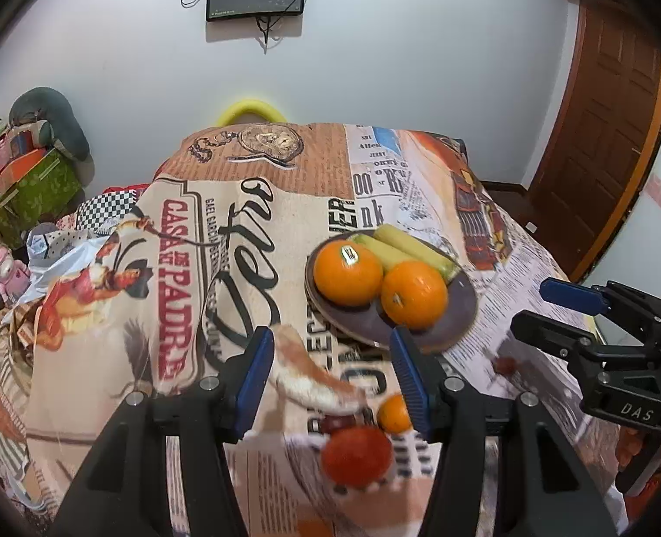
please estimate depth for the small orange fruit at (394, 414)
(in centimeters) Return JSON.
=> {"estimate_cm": 17.3}
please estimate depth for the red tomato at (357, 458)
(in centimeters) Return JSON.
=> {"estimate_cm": 13.8}
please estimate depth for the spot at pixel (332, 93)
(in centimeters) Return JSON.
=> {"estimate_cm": 105.6}
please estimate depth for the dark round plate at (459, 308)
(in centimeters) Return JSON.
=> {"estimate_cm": 26.6}
